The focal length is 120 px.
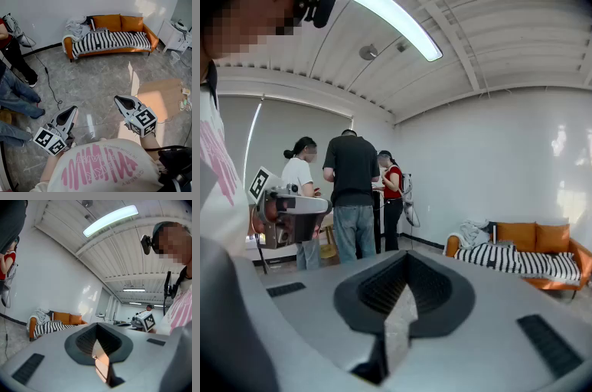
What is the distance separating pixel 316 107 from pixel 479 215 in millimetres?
3130

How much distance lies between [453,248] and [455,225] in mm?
596

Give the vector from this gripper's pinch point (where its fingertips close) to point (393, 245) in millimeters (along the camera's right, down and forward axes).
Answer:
(-47, 629, 1420)

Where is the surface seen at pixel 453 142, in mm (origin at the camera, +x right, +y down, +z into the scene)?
(916, -884, 1640)

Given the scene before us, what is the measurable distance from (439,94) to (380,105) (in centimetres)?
122.2

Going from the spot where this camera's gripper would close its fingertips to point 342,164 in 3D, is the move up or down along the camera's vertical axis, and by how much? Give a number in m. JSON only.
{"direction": "up", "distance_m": 0.295}

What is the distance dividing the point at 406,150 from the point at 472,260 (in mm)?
2245

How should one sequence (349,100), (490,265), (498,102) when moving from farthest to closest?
(349,100)
(498,102)
(490,265)

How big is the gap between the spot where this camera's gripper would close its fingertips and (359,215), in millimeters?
912

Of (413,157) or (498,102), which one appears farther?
(413,157)

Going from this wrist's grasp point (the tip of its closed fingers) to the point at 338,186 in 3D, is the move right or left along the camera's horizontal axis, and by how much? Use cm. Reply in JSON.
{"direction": "left", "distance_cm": 45.5}

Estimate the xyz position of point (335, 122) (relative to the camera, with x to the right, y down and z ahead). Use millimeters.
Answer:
(-1119, -1319, 1796)

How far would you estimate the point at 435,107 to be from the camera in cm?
171.3

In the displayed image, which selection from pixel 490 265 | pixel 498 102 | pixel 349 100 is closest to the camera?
pixel 490 265

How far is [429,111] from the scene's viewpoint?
193.1 cm

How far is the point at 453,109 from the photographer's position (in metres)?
1.573

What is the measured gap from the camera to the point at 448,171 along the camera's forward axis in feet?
5.646

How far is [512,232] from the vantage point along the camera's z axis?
93.1 cm

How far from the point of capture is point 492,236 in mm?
1089

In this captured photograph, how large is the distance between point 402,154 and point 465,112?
148.7cm

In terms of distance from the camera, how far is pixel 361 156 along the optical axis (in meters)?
0.905

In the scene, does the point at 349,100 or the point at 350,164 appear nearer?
the point at 350,164

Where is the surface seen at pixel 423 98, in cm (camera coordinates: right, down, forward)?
(47.2, -182.8, 173.0)

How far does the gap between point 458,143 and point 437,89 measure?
1.026 meters

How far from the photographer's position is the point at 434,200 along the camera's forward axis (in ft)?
6.284

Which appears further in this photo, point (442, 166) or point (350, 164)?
point (442, 166)

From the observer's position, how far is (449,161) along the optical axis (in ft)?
5.566
